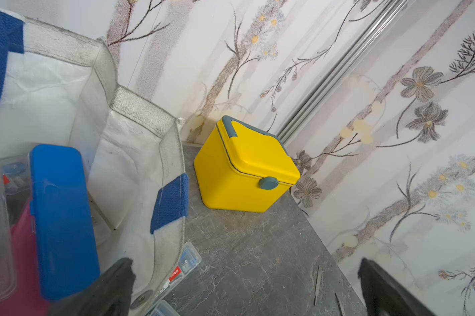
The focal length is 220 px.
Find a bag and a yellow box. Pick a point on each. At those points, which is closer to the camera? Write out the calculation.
Bag: at (61, 99), depth ~ 25.0 cm
Yellow box: at (244, 165), depth ~ 43.7 cm
Compare the depths: 25.0 < 43.7
Closer to the camera: bag
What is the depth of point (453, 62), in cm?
60.9
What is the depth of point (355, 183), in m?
0.722
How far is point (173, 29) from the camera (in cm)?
44.2
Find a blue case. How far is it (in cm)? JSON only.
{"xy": [68, 255], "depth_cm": 22.0}
